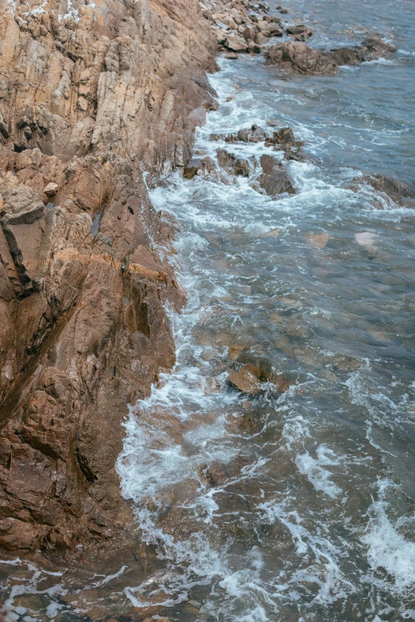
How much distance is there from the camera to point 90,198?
38.2 feet

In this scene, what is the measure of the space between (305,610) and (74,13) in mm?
18027

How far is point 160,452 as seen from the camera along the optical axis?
8.77 metres

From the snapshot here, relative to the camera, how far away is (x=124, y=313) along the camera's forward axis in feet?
32.6

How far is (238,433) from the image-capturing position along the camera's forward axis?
9.30m

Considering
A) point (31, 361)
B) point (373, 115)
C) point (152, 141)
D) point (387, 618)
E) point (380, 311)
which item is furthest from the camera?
point (373, 115)

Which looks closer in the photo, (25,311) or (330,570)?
(330,570)

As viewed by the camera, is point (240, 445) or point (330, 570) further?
point (240, 445)

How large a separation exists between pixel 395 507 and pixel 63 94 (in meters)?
14.5

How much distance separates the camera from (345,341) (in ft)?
38.1

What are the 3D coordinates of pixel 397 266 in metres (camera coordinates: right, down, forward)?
(4.70, -1.10, 14.11)

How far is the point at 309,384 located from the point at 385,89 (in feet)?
65.7

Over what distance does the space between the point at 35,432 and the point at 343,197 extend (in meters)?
12.6

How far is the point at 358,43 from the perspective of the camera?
102ft

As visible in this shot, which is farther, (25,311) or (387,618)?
(25,311)

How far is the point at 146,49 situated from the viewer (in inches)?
771

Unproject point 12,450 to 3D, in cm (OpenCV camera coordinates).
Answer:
(-256, 184, 751)

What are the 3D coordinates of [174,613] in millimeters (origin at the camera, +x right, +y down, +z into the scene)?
(-389, 3570, 6742)

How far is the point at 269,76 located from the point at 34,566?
24577 millimetres

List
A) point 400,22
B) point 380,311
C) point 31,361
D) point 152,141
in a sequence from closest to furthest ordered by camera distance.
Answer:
point 31,361
point 380,311
point 152,141
point 400,22

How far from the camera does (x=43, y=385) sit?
789 centimetres

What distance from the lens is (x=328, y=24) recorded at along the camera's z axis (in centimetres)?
3478

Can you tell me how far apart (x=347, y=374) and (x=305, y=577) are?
4.30 metres
